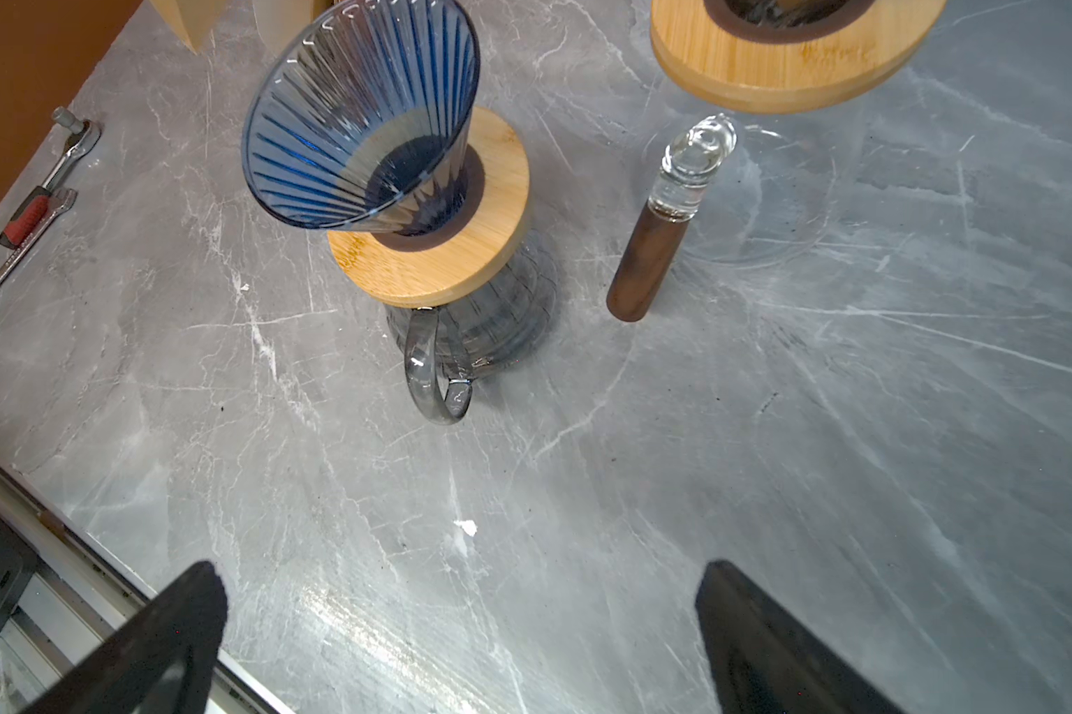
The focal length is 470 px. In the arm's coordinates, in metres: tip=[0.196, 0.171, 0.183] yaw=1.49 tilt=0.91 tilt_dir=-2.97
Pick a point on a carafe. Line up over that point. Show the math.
Carafe: at (480, 325)
Going straight down, the gripper lands at: (561, 553)
Error right in the image ≈ -0.027 m
Error up in the image ≈ 0.103 m
Image right, in the arm's axes = (cos(yaw), sin(yaw)) = (cos(1.49), sin(1.49)) = (0.081, 0.997)
Image up, in the arm's axes = (-sin(yaw), cos(yaw)) = (-0.997, 0.081)
Move = error right × image right + error up × image up = -0.027 × (0.081, 0.997) + 0.103 × (-0.997, 0.081) = (-0.105, -0.019) m
Target = tip + move = (0.196, 0.171) + (-0.105, -0.019) = (0.091, 0.152) m
Length of the move = √((-0.105)² + (-0.019)²) = 0.107 m
Lined up to begin with (within 0.02 m)? 0.107 ≥ 0.02, so no
